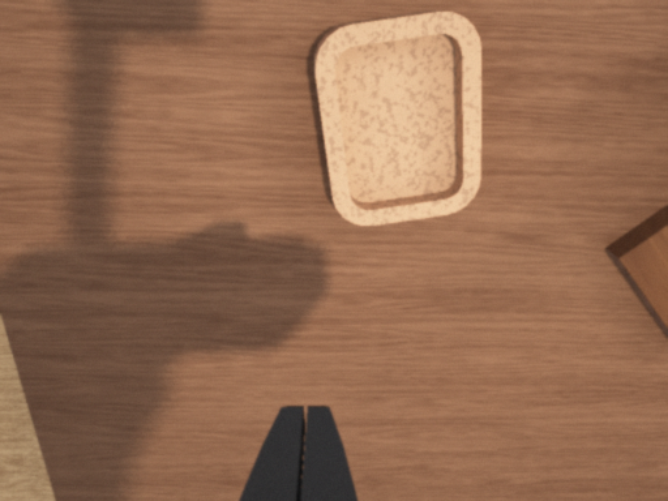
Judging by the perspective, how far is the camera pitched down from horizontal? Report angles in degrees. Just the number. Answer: 63
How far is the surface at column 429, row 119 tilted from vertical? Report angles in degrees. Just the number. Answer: 90
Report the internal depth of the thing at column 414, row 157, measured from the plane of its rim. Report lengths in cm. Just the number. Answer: 1.1
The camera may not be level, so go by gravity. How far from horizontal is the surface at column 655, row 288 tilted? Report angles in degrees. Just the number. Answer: 0
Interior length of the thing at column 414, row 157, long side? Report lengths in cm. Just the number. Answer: 7.7
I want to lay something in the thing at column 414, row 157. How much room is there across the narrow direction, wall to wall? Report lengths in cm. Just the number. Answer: 5.7
